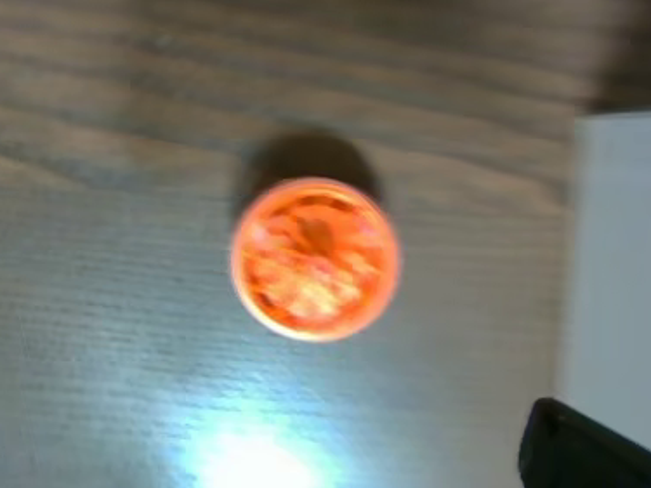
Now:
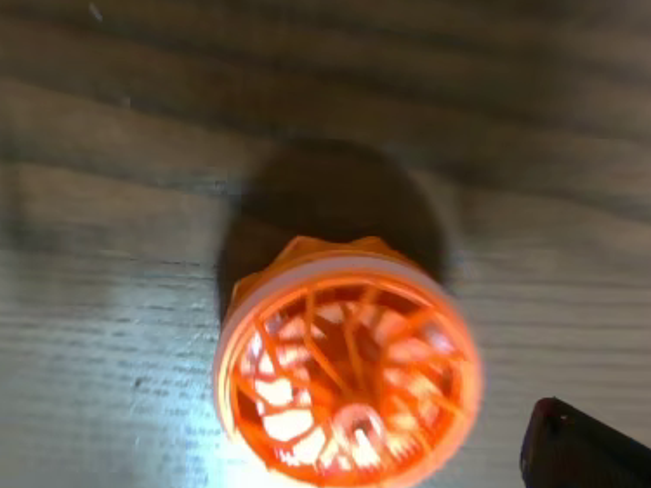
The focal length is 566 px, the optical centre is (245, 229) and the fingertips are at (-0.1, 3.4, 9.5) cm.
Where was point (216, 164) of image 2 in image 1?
[233, 134]
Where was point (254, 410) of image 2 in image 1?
[255, 279]
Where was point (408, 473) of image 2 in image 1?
[353, 318]
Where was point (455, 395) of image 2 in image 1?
[381, 265]
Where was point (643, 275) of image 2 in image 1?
[502, 207]
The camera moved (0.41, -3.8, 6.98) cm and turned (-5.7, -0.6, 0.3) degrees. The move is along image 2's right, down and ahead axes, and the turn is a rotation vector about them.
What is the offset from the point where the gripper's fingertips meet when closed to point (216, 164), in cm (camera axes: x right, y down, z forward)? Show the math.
Same point in image 1: (233, 134)
Lens distortion: small
With the camera's turn undone = (233, 134) rotated by (5.7, 0.6, -0.3) degrees = (238, 75)
Parallax in y = 75 - 164 = -89 px
Pixels from centre = 75 - 229 = -154 px
Depth = (focal length * move down - pixels from centre * move ahead) / parallax = (566 * (-3.8) - (-154) * 6.98) / (-89) = (-2150.8 - (-1074.92)) / (-89) = -1075.88 / (-89) = 12.1 cm
Right of the camera = (x - centre x) * depth / focal length = (216 - 245) * 12.1 / 566 = -0.6 cm
Down from the camera = (y - centre y) * depth / focal length = (164 - 229) * 12.1 / 566 = -1.4 cm
From the fingertips = (right, down, depth) - fingertips = (-0.6, -1.4, 12.1) - (-0.1, 3.4, 9.5) = (-0.5, -4.8, 2.6) cm
Would closing now pinch that exact spot? no
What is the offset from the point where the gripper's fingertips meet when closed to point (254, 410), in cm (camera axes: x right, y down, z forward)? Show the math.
Same point in image 1: (255, 279)
Lens distortion: small
With the camera's turn undone = (255, 279) rotated by (5.7, 0.6, -0.3) degrees = (261, 222)
Parallax in y = 222 - 410 = -188 px
Pixels from centre = 222 - 229 = -7 px
Depth = (focal length * move down - pixels from centre * move ahead) / parallax = (566 * (-3.8) - (-7) * 6.98) / (-188) = (-2150.8 - (-48.86)) / (-188) = -2101.94 / (-188) = 11.2 cm
Right of the camera = (x - centre x) * depth / focal length = (254 - 245) * 11.2 / 566 = 0.2 cm
Down from the camera = (y - centre y) * depth / focal length = (410 - 229) * 11.2 / 566 = 3.6 cm
From the fingertips = (right, down, depth) - fingertips = (0.2, 3.6, 11.2) - (-0.1, 3.4, 9.5) = (0.3, 0.2, 1.7) cm
Would closing now pinch that exact spot? maybe
